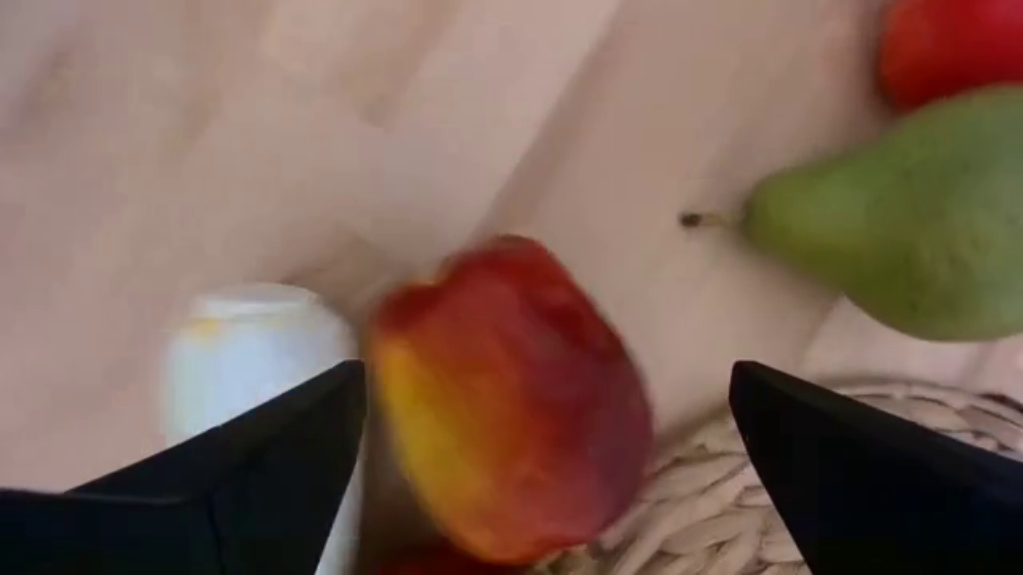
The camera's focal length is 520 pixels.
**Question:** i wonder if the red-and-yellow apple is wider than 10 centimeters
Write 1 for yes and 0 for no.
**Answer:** 0

